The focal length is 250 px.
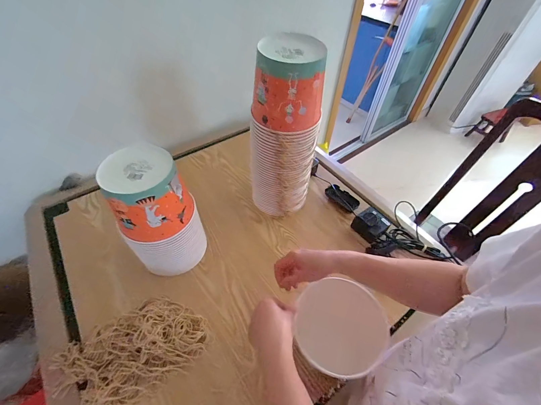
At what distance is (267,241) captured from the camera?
2.276 ft

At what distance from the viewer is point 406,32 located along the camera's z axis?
1.827 m

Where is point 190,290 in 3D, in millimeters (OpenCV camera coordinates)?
(-189, 209, 602)

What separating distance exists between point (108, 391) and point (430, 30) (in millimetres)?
2602

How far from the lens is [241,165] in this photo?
826 mm

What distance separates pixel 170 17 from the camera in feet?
1.845

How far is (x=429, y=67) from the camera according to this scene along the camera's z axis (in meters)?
2.249

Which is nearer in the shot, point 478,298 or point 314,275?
point 478,298

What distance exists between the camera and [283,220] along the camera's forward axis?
2.423ft

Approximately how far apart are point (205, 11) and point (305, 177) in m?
0.422

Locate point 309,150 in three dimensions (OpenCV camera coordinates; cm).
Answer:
(9.1, -12.0, 58.6)

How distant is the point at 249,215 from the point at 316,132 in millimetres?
307

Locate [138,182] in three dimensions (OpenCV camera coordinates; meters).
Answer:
(-0.232, -0.036, 0.446)

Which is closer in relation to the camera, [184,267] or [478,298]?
[478,298]

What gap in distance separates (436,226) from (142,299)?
1265 mm

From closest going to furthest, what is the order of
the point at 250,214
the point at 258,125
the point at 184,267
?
1. the point at 258,125
2. the point at 184,267
3. the point at 250,214

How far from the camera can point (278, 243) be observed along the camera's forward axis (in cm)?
69.2

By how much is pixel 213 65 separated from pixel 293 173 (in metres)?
0.340

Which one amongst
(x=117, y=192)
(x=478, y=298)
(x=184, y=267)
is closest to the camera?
(x=478, y=298)

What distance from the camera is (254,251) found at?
67.4 cm

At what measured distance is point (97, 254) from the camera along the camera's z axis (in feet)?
2.172

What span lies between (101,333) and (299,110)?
59.3 centimetres

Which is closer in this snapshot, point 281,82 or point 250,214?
point 281,82
